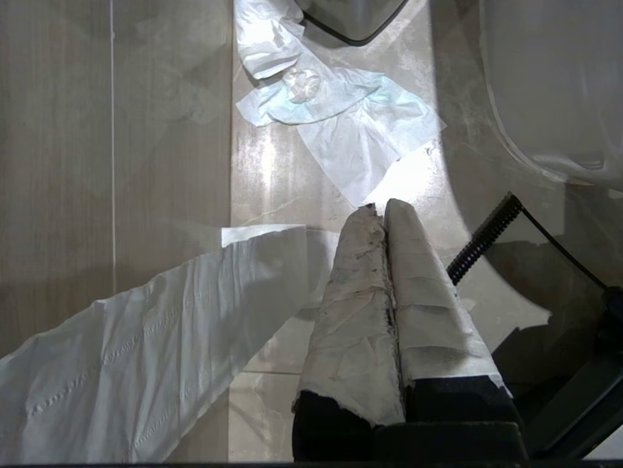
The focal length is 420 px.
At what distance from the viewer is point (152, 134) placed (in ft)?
1.29

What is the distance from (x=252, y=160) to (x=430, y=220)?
0.26 metres

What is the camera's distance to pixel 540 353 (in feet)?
1.84

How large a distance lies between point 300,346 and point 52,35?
1.560 ft

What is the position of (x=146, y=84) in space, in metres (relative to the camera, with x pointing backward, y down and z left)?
(-0.376, -0.129, 0.141)

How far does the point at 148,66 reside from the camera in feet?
1.24

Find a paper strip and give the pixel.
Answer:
(119, 357)

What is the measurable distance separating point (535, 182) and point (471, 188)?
0.294 feet

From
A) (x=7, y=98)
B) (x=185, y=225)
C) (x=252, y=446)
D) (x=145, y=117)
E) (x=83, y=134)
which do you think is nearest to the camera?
(x=7, y=98)

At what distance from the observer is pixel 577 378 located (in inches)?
15.55

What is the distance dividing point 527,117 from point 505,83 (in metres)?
0.06

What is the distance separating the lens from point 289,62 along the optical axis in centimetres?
54.9

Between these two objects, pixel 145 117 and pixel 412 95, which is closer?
pixel 145 117

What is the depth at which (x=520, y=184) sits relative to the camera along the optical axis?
0.56 m

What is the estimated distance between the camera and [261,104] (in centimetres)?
57.9

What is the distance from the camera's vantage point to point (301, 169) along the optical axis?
0.59 meters

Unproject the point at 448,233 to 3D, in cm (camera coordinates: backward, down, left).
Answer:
(-57.0, -0.2, -18.7)

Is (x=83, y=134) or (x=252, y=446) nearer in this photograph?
(x=83, y=134)
